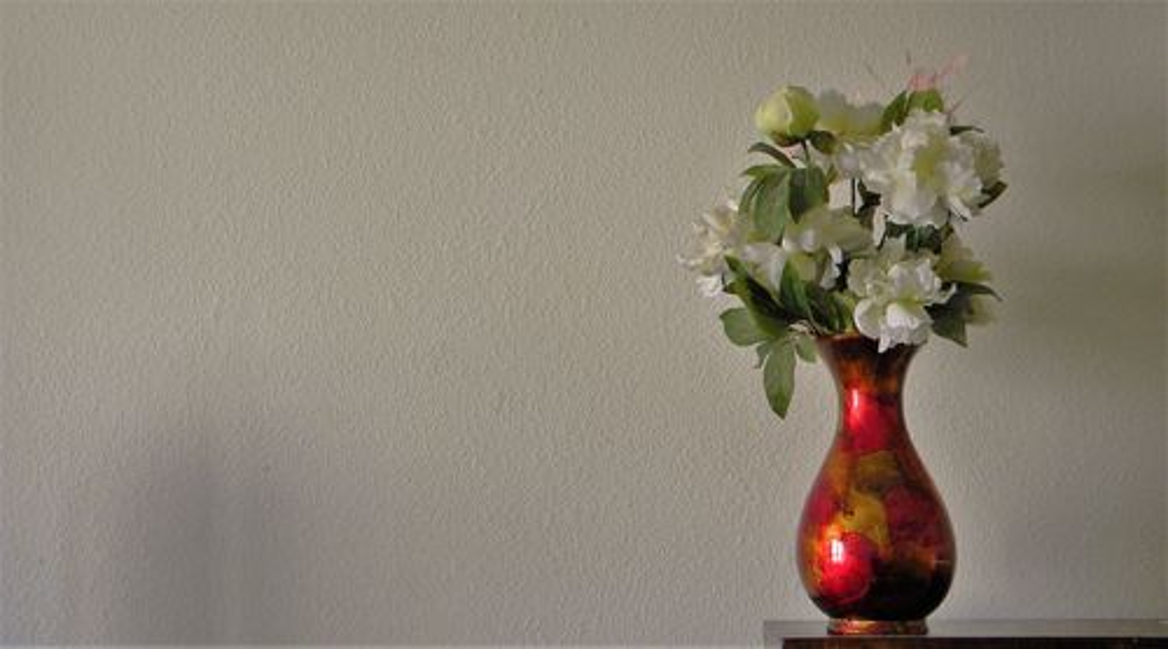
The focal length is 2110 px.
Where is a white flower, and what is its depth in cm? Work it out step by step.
Location: (809, 248)
Edges: (751, 269), (865, 229)
Size in the image = sqrt((865 - 751)^2 + (269 - 229)^2) = 121 px
Real size: about 12.1 cm
Distance = focal length * real size / size in the image = 2110 * 12.1 / 121 = 211.0 cm
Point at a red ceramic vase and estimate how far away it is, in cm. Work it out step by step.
Location: (874, 505)
Edges: (863, 339), (881, 633)
Size in the image = sqrt((881 - 863)^2 + (633 - 339)^2) = 295 px
Real size: about 29.6 cm
Distance = focal length * real size / size in the image = 2110 * 29.6 / 295 = 211.7 cm
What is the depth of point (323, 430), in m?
2.45
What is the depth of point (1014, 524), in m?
2.38
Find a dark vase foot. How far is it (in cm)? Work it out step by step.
Location: (877, 626)
Edges: (828, 626), (928, 629)
Size in the image = sqrt((928 - 828)^2 + (629 - 626)^2) = 100 px
Real size: about 10.0 cm
Distance = focal length * real size / size in the image = 2110 * 10.0 / 100 = 211.0 cm
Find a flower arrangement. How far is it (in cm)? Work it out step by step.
Location: (851, 227)
Edges: (725, 330), (975, 127)
Size in the image = sqrt((975 - 725)^2 + (330 - 127)^2) = 322 px
Real size: about 32.4 cm
Distance = focal length * real size / size in the image = 2110 * 32.4 / 322 = 212.3 cm
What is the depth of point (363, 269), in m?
2.47
